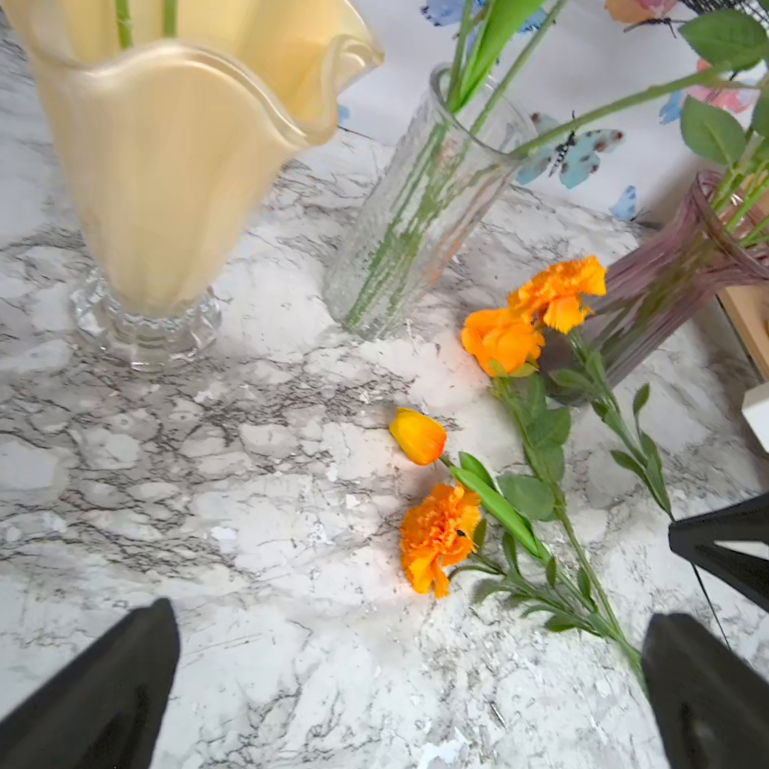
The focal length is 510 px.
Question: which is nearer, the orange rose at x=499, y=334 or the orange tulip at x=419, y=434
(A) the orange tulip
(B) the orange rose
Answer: A

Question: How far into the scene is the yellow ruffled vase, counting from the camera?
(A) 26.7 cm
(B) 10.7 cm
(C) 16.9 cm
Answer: C

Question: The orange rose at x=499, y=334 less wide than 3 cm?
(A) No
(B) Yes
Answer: A

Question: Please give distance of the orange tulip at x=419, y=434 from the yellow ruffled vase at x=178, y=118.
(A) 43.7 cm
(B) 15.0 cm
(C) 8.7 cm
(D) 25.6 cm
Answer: D

